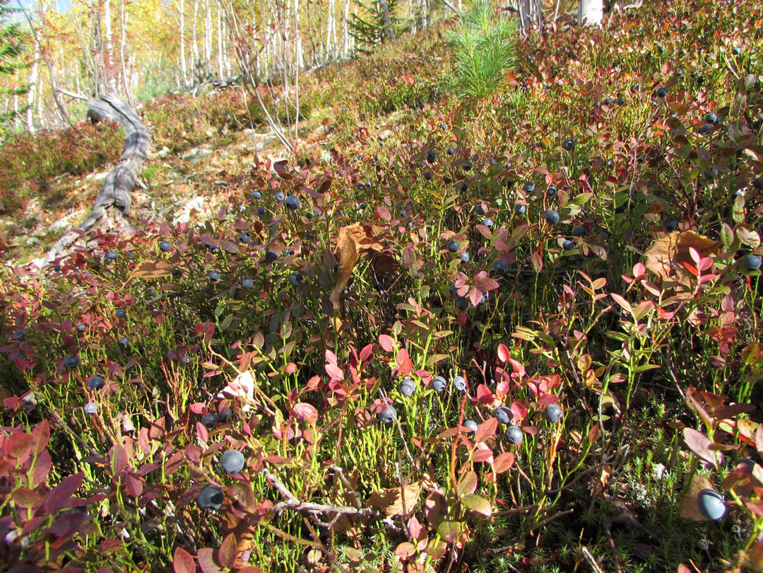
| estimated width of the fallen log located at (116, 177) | 0.13 m |
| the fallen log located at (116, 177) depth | 1.96 m |
